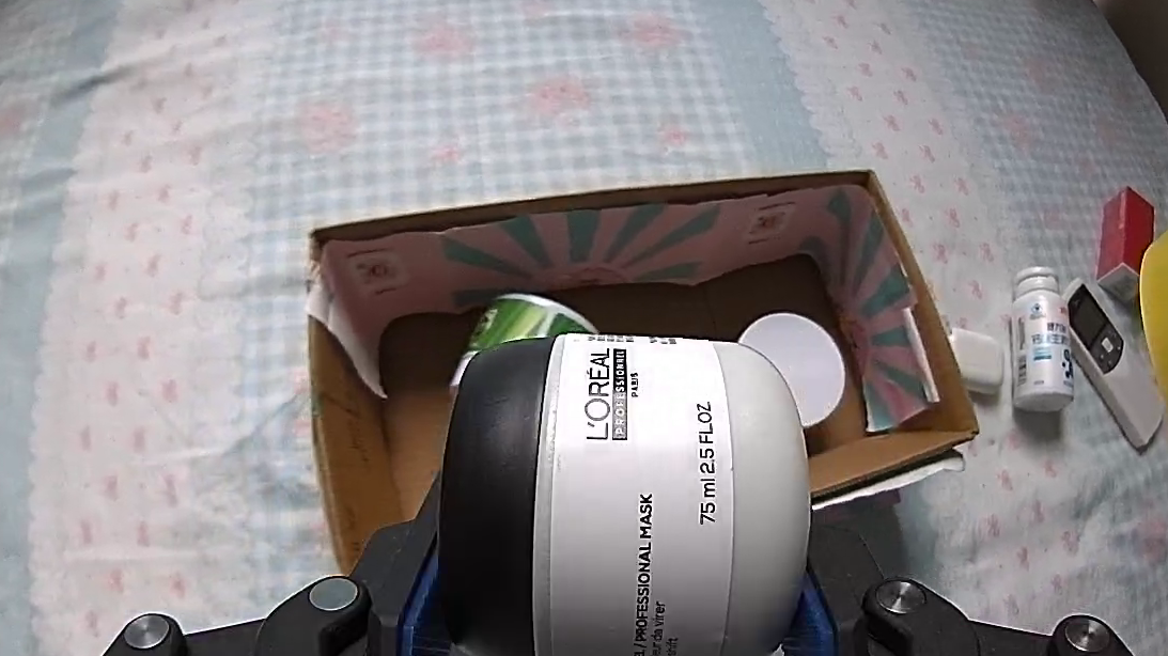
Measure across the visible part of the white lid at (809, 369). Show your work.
Actual size ≈ 6.6 cm
Endpoints: (768, 315), (837, 405)
Size in pixels = √((837 - 768)² + (405 - 315)²) = 113 px
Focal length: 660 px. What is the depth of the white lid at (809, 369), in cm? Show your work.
Depth = focal length · actual size / size in pixels = 660 · 6.6 / 113 = 38.5 cm
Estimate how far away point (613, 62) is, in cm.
48.8
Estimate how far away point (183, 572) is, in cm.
30.0
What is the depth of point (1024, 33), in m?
0.61
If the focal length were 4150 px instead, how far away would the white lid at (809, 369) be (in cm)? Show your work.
Depth = focal length · actual size / size in pixels = 4150 · 6.6 / 113 = 242.4 cm
